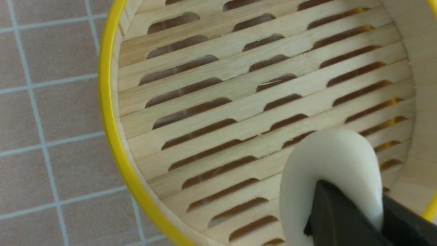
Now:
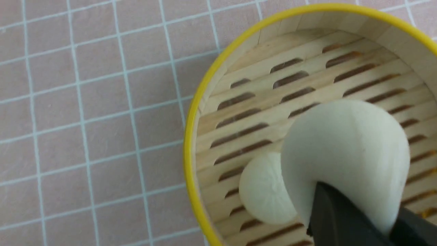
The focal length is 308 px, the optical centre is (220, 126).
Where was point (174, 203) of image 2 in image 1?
[87, 157]
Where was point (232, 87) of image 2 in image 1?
[167, 4]
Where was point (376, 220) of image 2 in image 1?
on the gripper
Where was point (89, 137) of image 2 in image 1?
out of view
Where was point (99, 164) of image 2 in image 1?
out of view
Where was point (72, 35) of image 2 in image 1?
out of view
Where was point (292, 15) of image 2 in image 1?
out of view
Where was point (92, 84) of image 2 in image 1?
out of view
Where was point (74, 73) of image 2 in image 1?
out of view
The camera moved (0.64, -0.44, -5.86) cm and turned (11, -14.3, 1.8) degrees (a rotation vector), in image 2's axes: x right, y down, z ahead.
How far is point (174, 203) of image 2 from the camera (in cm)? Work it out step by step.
Same point in image 1: (87, 157)
Lens distortion: small
With the camera's turn undone = (87, 157) rotated by (-11, 14.3, -1.8) degrees = (170, 217)
Disparity in y = 217 - 203 = 14 px
Pixels from centre = 217 - 126 = 91 px
Depth = (focal length × move down - pixels from centre × move ahead) / disparity = (308 × (-0.44) - 91 × (-5.86)) / 14 = (-135.52 - (-533.26)) / 14 = 397.74 / 14 = 28.4 cm
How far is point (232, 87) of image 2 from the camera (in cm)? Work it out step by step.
Same point in image 1: (167, 4)
Lens distortion: small
With the camera's turn undone = (167, 4) rotated by (-11, 14.3, -1.8) degrees = (243, 70)
Disparity in y = 70 - 87 = -17 px
Pixels from centre = 70 - 126 = -56 px
Depth = (focal length × move down - pixels from centre × move ahead) / disparity = (308 × (-0.44) - (-56) × (-5.86)) / (-17) = (-135.52 - 328.16) / (-17) = -463.68 / (-17) = 27.3 cm
